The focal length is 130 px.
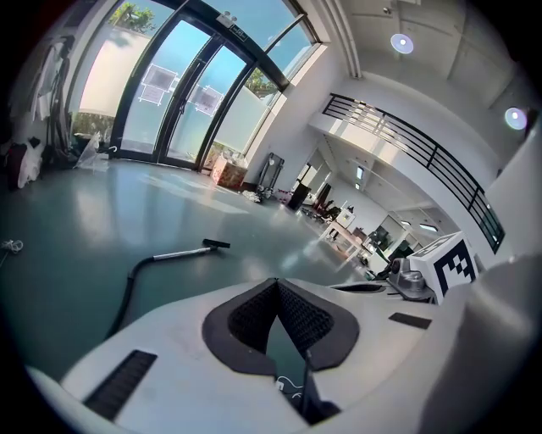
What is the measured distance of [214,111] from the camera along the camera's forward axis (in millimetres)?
2096

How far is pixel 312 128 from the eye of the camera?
154.98 inches

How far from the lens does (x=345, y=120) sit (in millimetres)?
3000

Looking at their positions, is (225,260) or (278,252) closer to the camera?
(225,260)

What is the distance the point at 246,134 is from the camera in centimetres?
295.1

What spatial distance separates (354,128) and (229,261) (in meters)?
4.374

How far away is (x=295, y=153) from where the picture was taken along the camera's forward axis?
4272mm

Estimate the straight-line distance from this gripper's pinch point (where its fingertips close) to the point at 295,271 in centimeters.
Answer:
181.1

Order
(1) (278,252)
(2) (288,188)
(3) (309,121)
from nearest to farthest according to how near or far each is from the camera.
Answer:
(1) (278,252), (3) (309,121), (2) (288,188)

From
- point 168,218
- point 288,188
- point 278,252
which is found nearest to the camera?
point 168,218

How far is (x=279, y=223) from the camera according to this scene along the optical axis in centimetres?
298.9

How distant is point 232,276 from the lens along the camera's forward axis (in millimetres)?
1152

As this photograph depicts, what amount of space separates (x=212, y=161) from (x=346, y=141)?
3.672m

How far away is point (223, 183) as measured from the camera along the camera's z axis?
282.6 centimetres

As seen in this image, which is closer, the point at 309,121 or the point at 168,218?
the point at 168,218

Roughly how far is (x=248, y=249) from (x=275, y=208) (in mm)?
2346

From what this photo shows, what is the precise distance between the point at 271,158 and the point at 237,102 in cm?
174.9

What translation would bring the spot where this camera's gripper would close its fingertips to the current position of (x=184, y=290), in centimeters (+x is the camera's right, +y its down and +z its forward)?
(-67.9, 47.7, 65.5)

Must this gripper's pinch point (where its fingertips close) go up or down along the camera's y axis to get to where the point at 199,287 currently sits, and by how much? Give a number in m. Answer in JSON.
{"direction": "down", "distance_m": 0.495}

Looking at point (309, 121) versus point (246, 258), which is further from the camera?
point (309, 121)

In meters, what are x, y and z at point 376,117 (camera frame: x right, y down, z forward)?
(2.888, -2.888, 2.501)

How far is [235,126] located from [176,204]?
2.371 m

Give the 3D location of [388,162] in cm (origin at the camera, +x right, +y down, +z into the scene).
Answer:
(285.4, -142.4, 245.7)

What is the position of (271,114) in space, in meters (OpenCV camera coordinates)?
(-0.090, -2.780, 2.855)

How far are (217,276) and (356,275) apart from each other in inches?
134.17

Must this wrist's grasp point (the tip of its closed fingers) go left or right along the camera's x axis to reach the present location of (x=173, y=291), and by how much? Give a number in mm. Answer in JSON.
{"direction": "left", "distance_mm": 733}

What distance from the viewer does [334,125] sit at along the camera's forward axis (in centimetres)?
316.4
